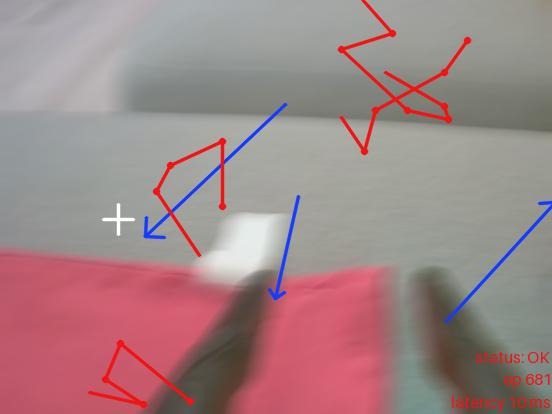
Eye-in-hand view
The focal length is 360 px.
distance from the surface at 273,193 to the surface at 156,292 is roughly 82 mm
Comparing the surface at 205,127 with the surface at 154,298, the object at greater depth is the surface at 205,127.
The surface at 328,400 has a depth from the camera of 120 mm.
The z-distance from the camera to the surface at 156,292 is 160 mm.
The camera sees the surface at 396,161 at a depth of 222 mm.
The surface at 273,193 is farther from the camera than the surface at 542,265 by 58 mm.
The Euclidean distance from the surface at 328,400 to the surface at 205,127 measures 213 mm.
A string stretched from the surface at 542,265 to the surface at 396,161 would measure 105 mm.
